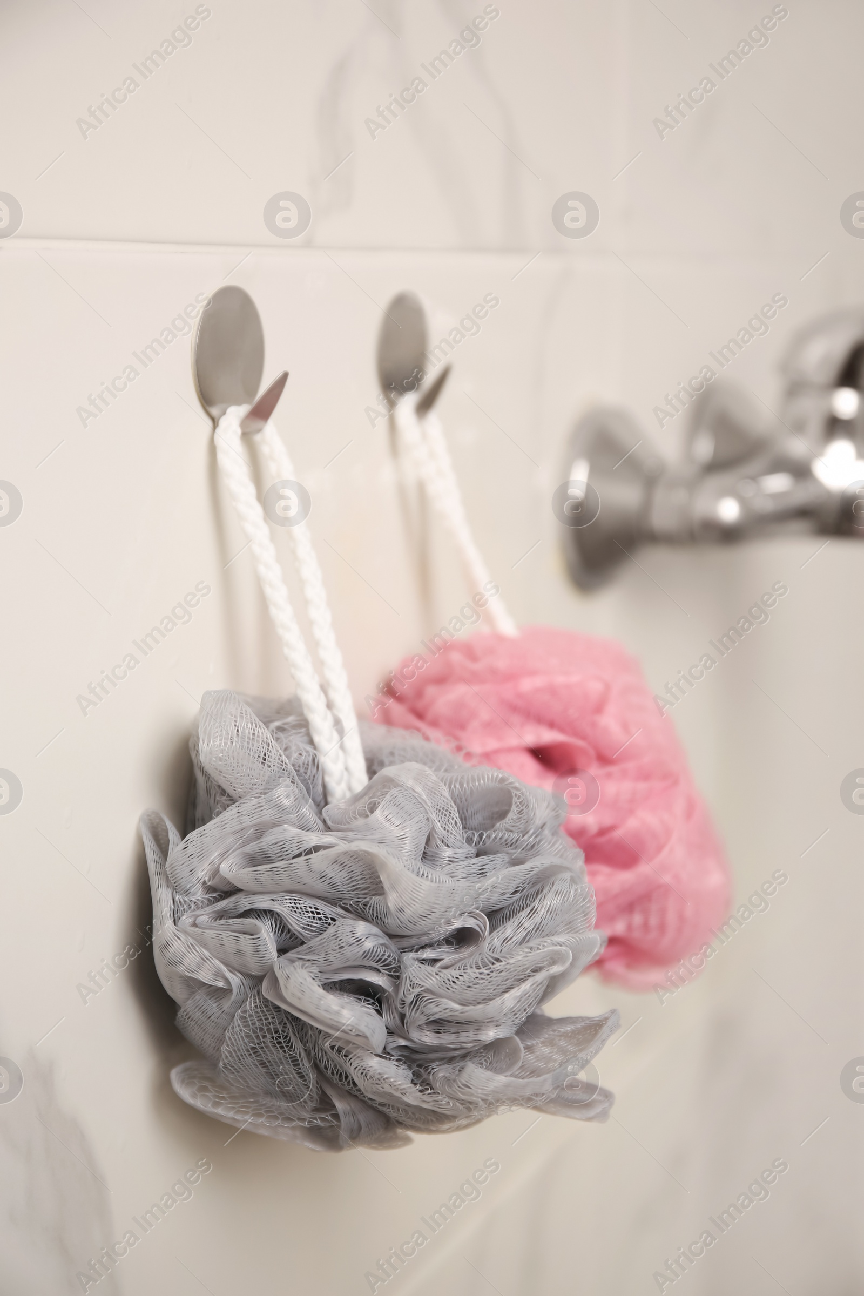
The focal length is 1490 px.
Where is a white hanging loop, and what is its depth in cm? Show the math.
Pixel: (281, 604)
Edge pixels: (227, 410), (339, 798)
Size in the image = sqrt((339 - 227)^2 + (798 - 410)^2) = 404 px
True size ≈ 9.6 cm
Depth = focal length * true size / size in the image = 1490 * 9.6 / 404 = 35.4 cm
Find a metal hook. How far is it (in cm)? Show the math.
Pixel: (232, 359)
Edge pixels: (219, 288), (246, 432)
Size in the image = sqrt((246 - 219)^2 + (432 - 288)^2) = 147 px
True size ≈ 3.5 cm
Depth = focal length * true size / size in the image = 1490 * 3.5 / 147 = 35.5 cm
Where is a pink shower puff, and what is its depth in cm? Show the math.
Pixel: (605, 743)
Edge pixels: (473, 636), (709, 940)
Size in the image = sqrt((709 - 473)^2 + (940 - 636)^2) = 385 px
True size ≈ 10.6 cm
Depth = focal length * true size / size in the image = 1490 * 10.6 / 385 = 41.0 cm
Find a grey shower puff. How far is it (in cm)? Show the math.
Pixel: (367, 937)
Edge pixels: (149, 813), (612, 1100)
Size in the image = sqrt((612 - 149)^2 + (1100 - 813)^2) = 545 px
True size ≈ 12.0 cm
Depth = focal length * true size / size in the image = 1490 * 12.0 / 545 = 32.8 cm
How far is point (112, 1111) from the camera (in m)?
0.34
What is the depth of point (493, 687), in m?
0.41
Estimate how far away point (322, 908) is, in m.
0.33
